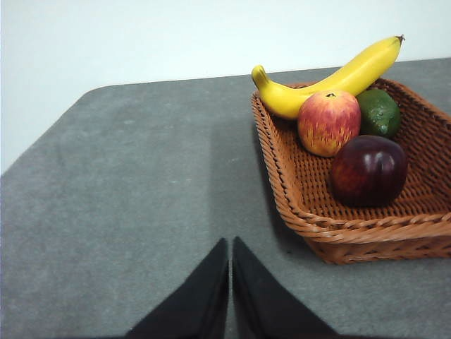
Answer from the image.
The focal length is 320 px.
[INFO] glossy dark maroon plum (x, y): (368, 170)
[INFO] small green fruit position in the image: (380, 112)
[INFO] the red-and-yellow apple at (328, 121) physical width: 6.7 centimetres
